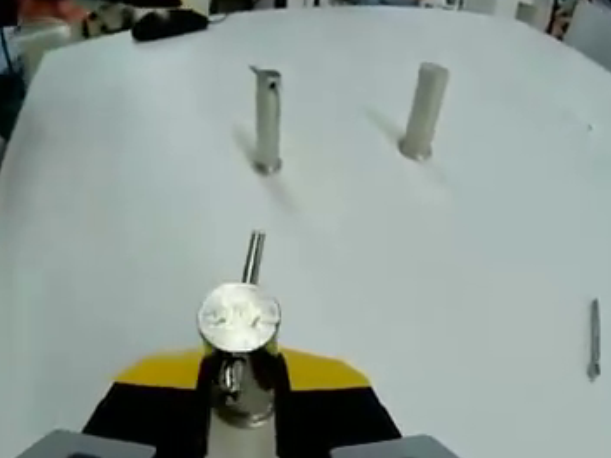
What's farther from the viewpoint: the metal pin seen at <242, 321> or pixel <540, 150>? Format: JSON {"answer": "pixel <540, 150>"}
From the camera's point of view, how much farther is pixel <396, 49> than pixel <367, 236> in metres? Format: JSON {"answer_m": 0.235}
Can you tell how far the bare pin seen at <420, 110> is from the camera in metres? Format: JSON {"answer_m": 0.228}
Could you estimate how far pixel <52, 415> is from the camera in metres? Format: JSON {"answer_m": 0.106}
Determine whether pixel <410, 124> or pixel <321, 21> is closer to the camera. Format: JSON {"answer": "pixel <410, 124>"}
How much distance separates the camera from pixel <127, 252> in metres? Format: JSON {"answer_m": 0.170}
Estimate the distance that separates pixel <52, 415> and the bare pin seen at <420, 110>. Answer in metres. Format: JSON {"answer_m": 0.261}
